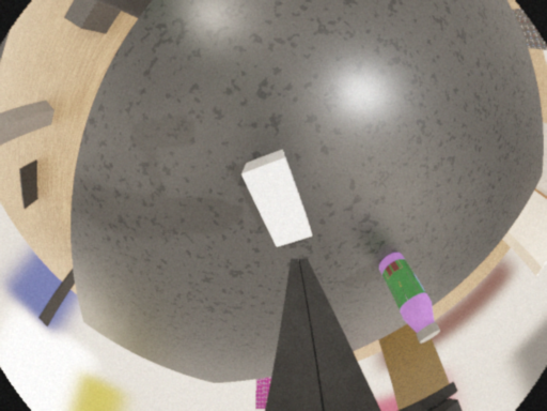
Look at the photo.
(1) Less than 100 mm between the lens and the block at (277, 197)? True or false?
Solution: false
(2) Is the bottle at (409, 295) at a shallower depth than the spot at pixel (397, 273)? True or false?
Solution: true
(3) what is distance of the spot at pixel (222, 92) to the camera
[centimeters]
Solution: approximately 15.8 cm
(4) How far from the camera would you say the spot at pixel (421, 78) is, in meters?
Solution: approximately 0.141 m
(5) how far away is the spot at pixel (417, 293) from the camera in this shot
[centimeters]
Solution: approximately 18.8 cm
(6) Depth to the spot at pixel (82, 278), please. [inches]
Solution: approximately 12.5 in
